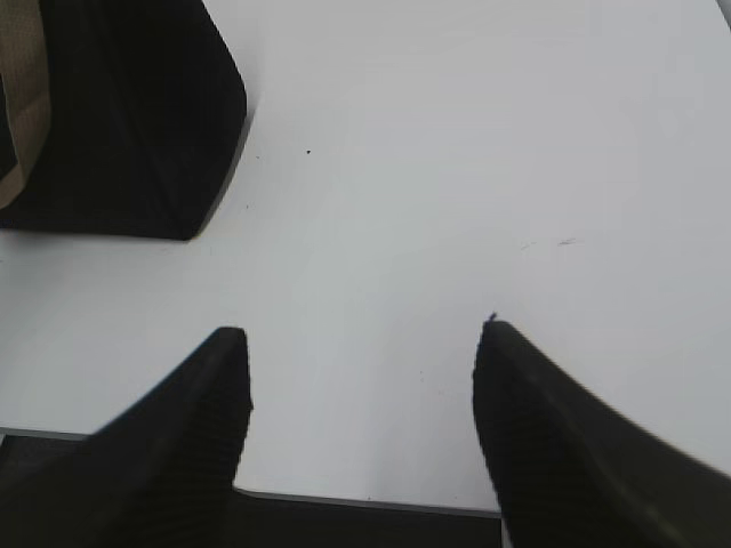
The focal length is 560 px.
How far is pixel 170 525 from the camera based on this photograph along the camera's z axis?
7.5 centimetres

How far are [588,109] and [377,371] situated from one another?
304 millimetres

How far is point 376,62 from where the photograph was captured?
0.55m

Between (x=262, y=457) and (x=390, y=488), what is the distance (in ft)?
0.26

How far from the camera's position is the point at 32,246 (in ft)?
1.46

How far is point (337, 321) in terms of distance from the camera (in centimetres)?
38.8

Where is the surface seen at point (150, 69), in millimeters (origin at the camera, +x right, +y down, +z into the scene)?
(-141, -120, 366)

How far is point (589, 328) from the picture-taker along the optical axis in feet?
1.22

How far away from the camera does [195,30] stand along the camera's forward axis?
1.358ft

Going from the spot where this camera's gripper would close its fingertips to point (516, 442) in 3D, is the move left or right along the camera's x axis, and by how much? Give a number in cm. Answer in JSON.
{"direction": "right", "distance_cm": 2.6}

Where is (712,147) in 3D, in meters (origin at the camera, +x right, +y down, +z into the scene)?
(0.278, -0.085, 0.457)

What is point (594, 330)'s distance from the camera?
0.37 metres

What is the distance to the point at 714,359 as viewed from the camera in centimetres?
35.5

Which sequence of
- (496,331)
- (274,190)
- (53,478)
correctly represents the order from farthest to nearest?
(274,190), (496,331), (53,478)

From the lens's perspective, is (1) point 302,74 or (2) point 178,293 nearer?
(2) point 178,293

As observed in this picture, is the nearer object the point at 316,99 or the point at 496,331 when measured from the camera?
the point at 496,331

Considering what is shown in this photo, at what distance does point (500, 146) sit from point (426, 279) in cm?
14.7

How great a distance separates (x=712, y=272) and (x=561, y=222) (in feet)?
0.34

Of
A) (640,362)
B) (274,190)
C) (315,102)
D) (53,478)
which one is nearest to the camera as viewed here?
(53,478)

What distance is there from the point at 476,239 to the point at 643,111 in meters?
0.20

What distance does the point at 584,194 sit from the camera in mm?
438

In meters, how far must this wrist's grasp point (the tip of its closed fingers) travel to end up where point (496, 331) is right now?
0.03

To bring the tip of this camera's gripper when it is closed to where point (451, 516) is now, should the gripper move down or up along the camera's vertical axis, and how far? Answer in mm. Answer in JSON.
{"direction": "down", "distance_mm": 121}

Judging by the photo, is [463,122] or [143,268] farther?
[463,122]

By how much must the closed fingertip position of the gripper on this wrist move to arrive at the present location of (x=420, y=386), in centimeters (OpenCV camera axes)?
(3.5, 6.0, 23.6)

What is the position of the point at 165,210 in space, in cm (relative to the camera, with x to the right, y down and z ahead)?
(-14.9, -3.1, 41.2)

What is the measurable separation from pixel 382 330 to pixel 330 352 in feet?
0.12
